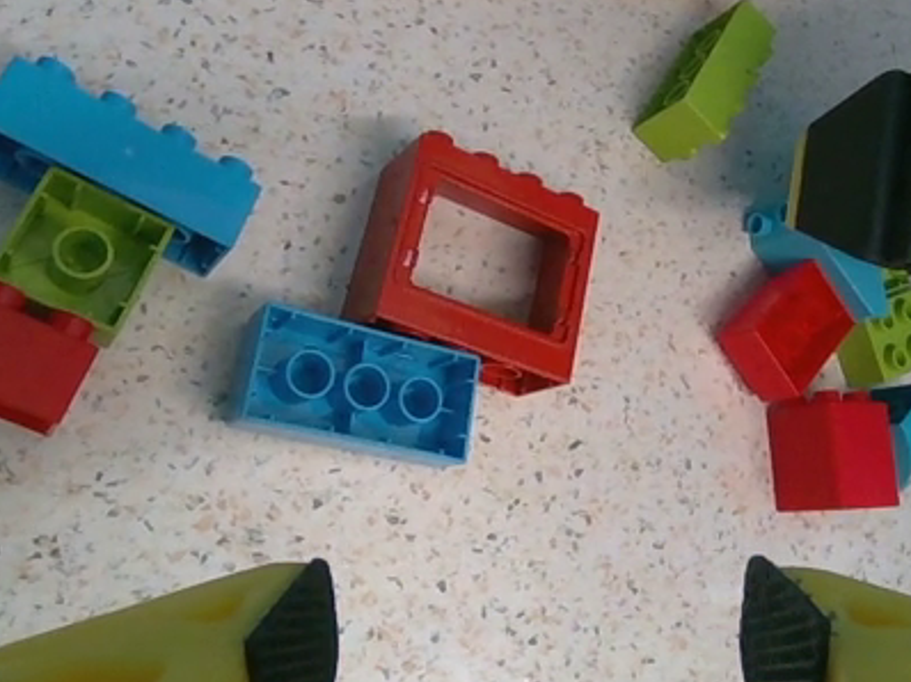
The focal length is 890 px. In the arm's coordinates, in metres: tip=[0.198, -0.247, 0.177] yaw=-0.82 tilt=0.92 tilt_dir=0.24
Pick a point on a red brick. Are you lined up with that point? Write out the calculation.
Red brick: at (3, 355)
Spot straight below the gripper: (192, 575)
Error right in the picture ≈ -0.051 m
Error up in the picture ≈ 0.046 m
Picture right, in the arm's axes = (cos(yaw), sin(yaw)) = (cos(-0.82), sin(-0.82)) = (0.682, -0.731)
Picture up, in the arm's axes = (-sin(yaw), cos(yaw)) = (0.731, 0.682)
Move = error right × picture right + error up × picture up = -0.051 × (0.682, -0.731) + 0.046 × (0.731, 0.682) = (-0.001, 0.069) m
Goal = tip + move = (0.198, -0.247) + (-0.001, 0.069) = (0.197, -0.178) m
Distance to move = √((-0.001)² + 0.069²) = 0.069 m
Lined up (within 0.02 m)? 0.069 ≥ 0.02, so no
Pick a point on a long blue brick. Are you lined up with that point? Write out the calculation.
Long blue brick: at (117, 161)
Spot straight below the gripper: (192, 575)
Error right in the picture ≈ -0.035 m
Error up in the picture ≈ 0.096 m
Picture right, in the arm's axes = (cos(yaw), sin(yaw)) = (cos(-0.82), sin(-0.82)) = (0.682, -0.731)
Picture up, in the arm's axes = (-sin(yaw), cos(yaw)) = (0.731, 0.682)
Move = error right × picture right + error up × picture up = -0.035 × (0.682, -0.731) + 0.096 × (0.731, 0.682) = (0.046, 0.091) m
Goal = tip + move = (0.198, -0.247) + (0.046, 0.091) = (0.244, -0.156) m
Distance to move = √(0.046² + 0.091²) = 0.102 m
Lined up (within 0.02 m)? 0.102 ≥ 0.02, so no
